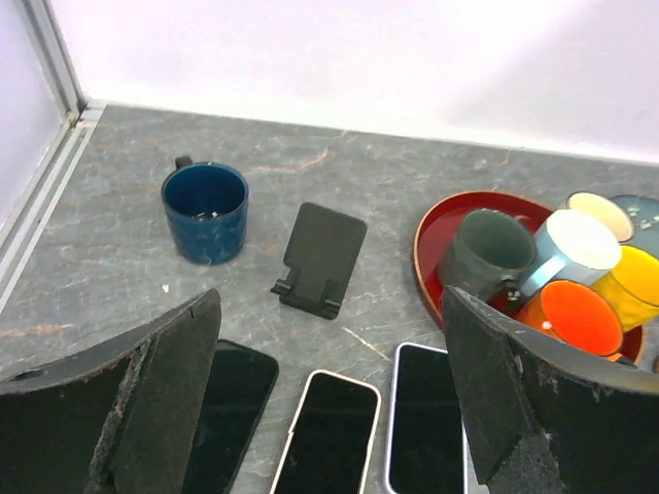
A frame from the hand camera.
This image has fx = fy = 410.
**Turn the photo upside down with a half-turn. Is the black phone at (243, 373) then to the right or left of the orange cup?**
right

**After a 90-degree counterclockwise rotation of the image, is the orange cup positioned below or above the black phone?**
above

